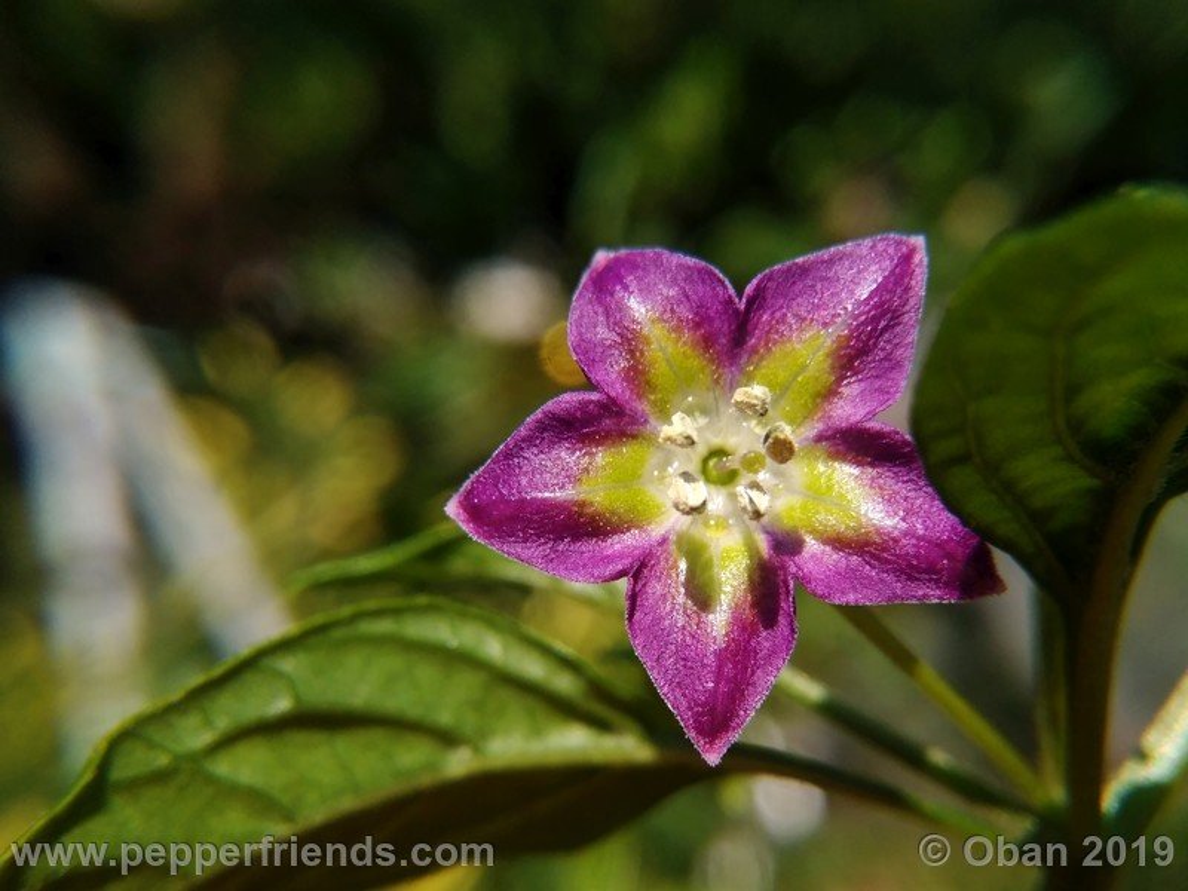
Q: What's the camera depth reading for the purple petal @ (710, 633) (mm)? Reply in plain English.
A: The purple petal @ (710, 633) sits about 73 mm away.
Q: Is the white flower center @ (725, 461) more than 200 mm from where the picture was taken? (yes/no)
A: no
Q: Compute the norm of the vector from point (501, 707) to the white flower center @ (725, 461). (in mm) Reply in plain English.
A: My estimate is 14 mm.
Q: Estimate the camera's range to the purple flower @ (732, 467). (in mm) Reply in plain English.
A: About 78 mm.
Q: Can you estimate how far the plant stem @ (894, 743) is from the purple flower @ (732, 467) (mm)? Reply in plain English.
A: roughly 13 mm
